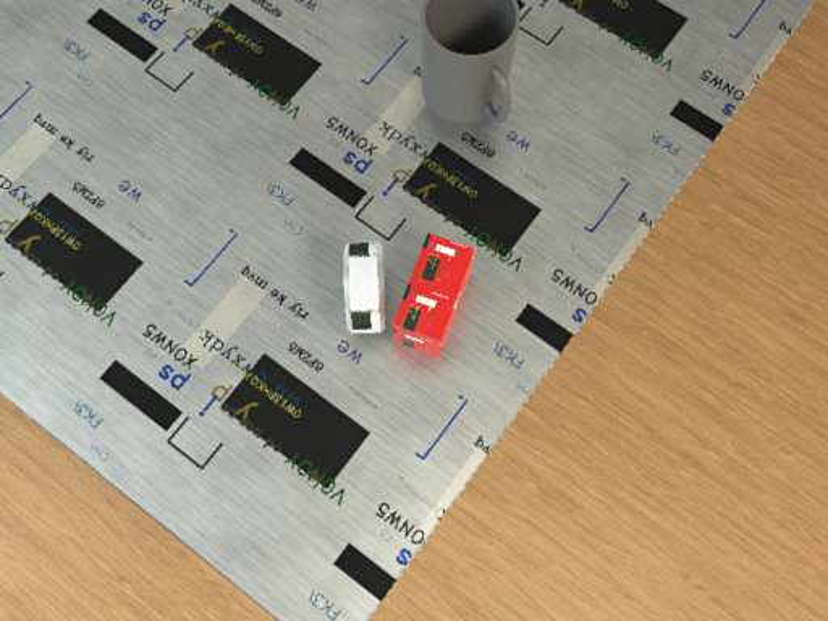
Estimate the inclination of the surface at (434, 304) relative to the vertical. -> 90°
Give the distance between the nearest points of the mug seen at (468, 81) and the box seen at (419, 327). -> 5.6 inches
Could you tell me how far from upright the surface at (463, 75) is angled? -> 0°
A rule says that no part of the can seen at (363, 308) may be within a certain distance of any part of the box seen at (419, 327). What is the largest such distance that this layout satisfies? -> 0.3 inches
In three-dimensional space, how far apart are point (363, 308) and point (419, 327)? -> 2.1 inches
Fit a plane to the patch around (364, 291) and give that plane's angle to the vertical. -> 65°
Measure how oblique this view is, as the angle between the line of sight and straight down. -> 18°
